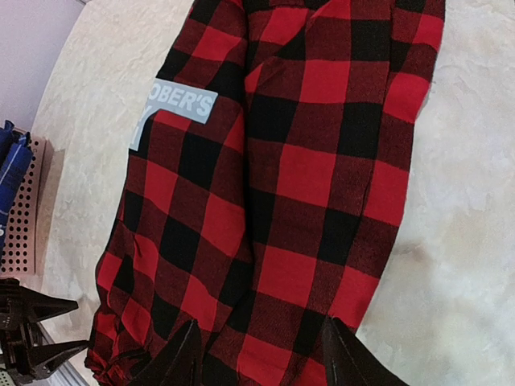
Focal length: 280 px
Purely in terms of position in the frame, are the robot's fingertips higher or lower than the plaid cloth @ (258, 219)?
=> Lower.
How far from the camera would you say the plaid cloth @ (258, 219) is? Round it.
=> Approximately 20 cm.
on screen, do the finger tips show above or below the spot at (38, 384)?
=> Above.
